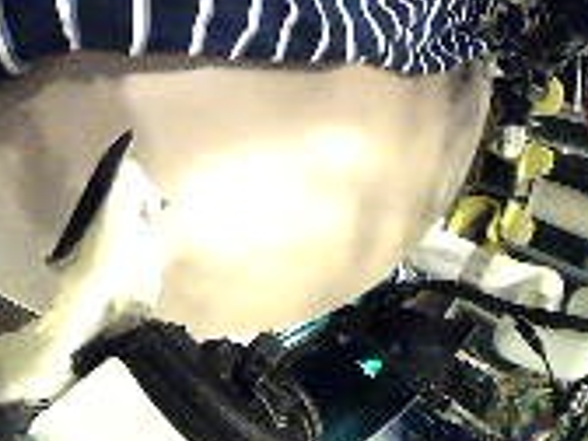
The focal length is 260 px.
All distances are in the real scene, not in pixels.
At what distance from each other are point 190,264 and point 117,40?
0.157 meters

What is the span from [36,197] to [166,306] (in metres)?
0.125

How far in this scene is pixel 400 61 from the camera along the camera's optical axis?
0.223 meters

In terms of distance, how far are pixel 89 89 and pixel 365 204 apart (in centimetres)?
26.8

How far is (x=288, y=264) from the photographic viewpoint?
10.00 inches

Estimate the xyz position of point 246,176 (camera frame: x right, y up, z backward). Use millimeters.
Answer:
(-34, 31, -188)

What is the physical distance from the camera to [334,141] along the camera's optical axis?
22.4 cm

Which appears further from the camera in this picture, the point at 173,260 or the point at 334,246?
the point at 334,246

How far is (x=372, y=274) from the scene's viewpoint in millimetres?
362

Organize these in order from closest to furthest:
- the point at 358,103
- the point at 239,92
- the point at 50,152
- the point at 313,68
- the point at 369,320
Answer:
the point at 50,152
the point at 239,92
the point at 313,68
the point at 358,103
the point at 369,320

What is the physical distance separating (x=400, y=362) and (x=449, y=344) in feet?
0.326

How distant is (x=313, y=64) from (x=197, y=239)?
159mm

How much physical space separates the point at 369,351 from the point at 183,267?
1.342 feet

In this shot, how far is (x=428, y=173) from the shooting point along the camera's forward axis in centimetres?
35.3

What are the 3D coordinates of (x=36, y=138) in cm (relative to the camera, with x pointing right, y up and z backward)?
(-14.0, 3.7, -9.8)

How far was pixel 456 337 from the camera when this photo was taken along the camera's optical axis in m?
0.455

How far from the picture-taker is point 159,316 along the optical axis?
0.196m

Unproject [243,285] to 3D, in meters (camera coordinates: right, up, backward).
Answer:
(-0.043, -0.058, -0.232)

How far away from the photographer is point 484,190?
2615 millimetres

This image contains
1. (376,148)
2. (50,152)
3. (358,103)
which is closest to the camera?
(50,152)

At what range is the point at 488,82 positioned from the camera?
41.3 centimetres

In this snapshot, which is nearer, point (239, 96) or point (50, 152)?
point (50, 152)

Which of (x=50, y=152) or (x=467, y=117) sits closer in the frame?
(x=50, y=152)
